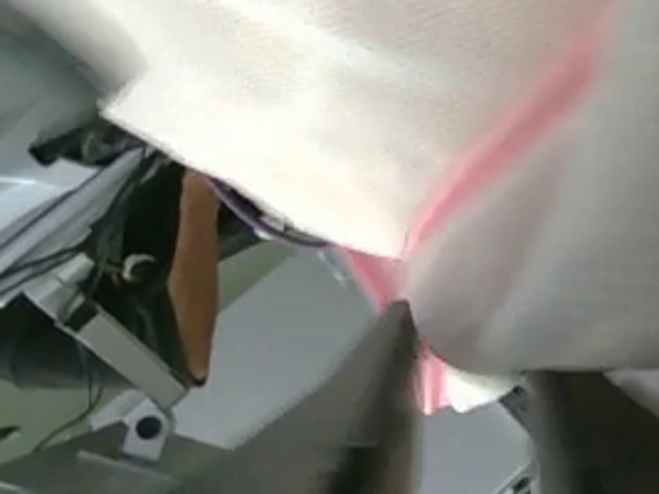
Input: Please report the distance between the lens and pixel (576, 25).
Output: 9.0 cm.
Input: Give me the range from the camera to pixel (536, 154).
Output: 9.7 cm.
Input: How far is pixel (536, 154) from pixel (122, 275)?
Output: 90.6 cm.
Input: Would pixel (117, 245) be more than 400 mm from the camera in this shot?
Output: Yep.
